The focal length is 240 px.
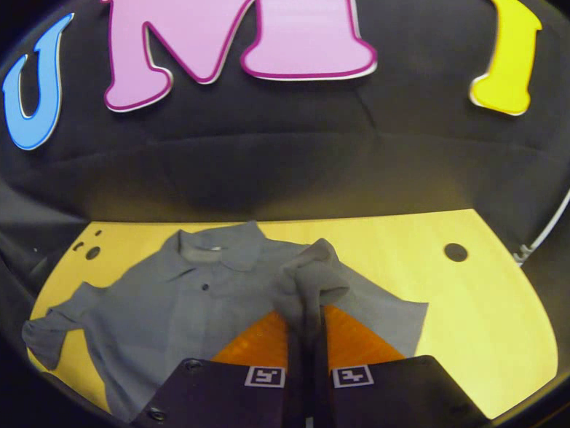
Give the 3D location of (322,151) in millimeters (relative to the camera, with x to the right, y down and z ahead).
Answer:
(57, -109, 344)

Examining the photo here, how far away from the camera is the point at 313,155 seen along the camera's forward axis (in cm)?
35.1

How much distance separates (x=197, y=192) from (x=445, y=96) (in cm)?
46.5

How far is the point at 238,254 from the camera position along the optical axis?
44.6 cm

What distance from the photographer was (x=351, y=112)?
0.28m

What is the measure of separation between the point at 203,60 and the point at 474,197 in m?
0.62

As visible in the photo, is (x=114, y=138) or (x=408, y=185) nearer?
(x=114, y=138)

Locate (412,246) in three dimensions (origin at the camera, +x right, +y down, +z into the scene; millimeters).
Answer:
(253, 78, 416)

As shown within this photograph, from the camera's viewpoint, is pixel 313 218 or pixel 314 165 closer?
pixel 314 165

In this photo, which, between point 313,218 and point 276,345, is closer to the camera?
point 276,345

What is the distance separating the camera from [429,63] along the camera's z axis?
0.20 m

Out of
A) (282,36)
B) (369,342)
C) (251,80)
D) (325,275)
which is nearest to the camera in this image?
(369,342)

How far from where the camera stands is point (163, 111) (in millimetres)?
268

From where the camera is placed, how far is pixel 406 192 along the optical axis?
0.42 meters

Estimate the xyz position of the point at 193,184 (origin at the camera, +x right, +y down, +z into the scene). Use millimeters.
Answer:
(-169, -60, 402)

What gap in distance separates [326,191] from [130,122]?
36.6 centimetres

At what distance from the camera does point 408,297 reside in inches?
12.79

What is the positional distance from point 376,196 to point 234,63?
0.36 m

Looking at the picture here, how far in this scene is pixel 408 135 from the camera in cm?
30.9

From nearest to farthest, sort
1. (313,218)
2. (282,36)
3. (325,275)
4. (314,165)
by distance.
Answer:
1. (325,275)
2. (282,36)
3. (314,165)
4. (313,218)

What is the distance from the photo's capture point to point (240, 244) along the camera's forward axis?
46.5cm

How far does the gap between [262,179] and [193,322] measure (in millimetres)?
301

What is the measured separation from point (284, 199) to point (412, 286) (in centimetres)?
29.6
